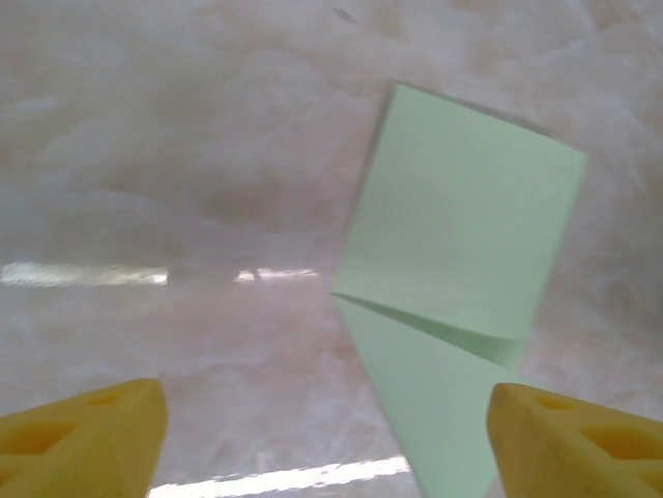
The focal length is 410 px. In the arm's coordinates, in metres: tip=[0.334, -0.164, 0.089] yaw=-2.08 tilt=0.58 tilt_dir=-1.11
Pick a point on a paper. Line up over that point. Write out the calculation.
Paper: pixel (466, 202)
Going straight down, the gripper lands at: (263, 339)
Gap right in the picture ~ 0.094 m
Gap up in the picture ~ 0.059 m
Picture right, in the arm's axes = (cos(yaw), sin(yaw)) = (cos(-2.08), sin(-2.08)) = (-0.487, -0.873)
Picture up, in the arm's axes = (-sin(yaw), cos(yaw)) = (0.873, -0.487)
Move = gap right * picture right + gap up * picture up = 0.094 * (-0.487, -0.873) + 0.059 * (0.873, -0.487) = (0.006, -0.111) m
New position = tip + move = (0.334, -0.164) + (0.006, -0.111) = (0.340, -0.275) m
Distance to move = sqrt(0.006**2 + (-0.111)**2) = 0.111 m
Lined up before the move (within 0.02 m)? 0.111 >= 0.02, so no
